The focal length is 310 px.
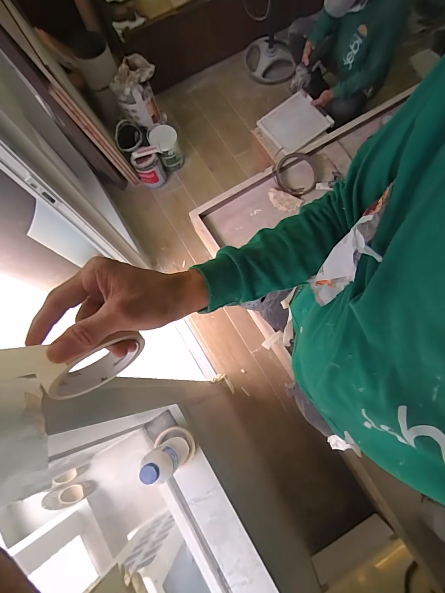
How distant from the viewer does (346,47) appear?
6.385 ft

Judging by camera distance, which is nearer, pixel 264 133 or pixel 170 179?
pixel 264 133

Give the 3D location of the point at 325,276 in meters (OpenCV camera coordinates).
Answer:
(0.108, -0.019, 0.311)

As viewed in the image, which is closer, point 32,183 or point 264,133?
point 32,183

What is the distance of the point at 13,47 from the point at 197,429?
181.1cm

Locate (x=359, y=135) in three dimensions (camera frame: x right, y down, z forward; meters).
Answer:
(0.793, -0.903, 1.750)

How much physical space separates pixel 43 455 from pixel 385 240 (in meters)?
0.357

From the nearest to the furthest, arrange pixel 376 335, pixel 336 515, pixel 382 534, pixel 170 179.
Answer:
pixel 376 335 → pixel 382 534 → pixel 336 515 → pixel 170 179

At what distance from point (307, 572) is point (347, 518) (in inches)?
12.82

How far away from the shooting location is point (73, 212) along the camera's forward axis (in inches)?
48.57

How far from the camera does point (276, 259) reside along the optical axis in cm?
33.2

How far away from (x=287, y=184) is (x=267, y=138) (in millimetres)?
323

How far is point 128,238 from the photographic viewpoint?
2.081m

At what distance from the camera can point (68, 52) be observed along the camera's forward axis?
2.077 metres

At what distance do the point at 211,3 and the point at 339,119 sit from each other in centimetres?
120.9

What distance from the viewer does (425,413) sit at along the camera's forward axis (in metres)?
0.250

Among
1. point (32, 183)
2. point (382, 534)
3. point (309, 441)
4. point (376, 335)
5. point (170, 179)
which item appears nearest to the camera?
point (376, 335)

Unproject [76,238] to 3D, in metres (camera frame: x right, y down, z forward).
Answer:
(-0.724, -0.280, 1.673)

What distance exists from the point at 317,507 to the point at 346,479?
0.696 ft

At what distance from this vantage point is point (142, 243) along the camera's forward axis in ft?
6.959

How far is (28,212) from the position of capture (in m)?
1.445

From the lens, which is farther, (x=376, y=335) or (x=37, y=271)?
(x=37, y=271)

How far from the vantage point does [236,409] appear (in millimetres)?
1760
